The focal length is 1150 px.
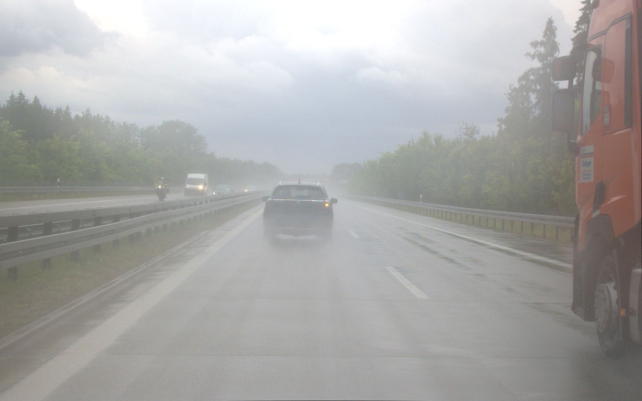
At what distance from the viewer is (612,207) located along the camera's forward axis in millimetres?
9952

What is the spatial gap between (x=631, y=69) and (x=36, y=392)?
541 cm

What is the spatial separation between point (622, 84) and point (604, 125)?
1.23 ft

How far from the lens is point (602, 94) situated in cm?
988

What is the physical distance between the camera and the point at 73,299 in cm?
1432

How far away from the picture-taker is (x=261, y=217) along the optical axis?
26.7 m

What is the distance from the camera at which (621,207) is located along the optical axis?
9.73 metres

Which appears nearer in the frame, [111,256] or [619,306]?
[619,306]

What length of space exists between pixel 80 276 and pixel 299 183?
33.9ft

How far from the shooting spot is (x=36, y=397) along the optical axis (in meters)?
8.23

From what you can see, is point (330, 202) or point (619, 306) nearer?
point (619, 306)

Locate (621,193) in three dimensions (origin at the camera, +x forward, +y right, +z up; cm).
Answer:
(983, 260, 3)

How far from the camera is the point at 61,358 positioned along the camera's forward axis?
952cm

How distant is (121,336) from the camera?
11414 millimetres

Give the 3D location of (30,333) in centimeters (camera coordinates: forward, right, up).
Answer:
(1140, -287, -136)

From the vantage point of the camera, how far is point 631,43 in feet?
31.8

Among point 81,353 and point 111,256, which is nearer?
point 81,353

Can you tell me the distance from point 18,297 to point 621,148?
7499 mm

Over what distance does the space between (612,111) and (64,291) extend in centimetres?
801

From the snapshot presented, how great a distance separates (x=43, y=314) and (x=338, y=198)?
1431 centimetres

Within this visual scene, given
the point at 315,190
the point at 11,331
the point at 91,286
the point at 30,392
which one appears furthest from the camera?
the point at 315,190

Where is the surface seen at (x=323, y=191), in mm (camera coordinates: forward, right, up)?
(26679, 110, 121)

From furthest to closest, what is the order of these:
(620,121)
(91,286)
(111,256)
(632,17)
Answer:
(111,256)
(91,286)
(620,121)
(632,17)
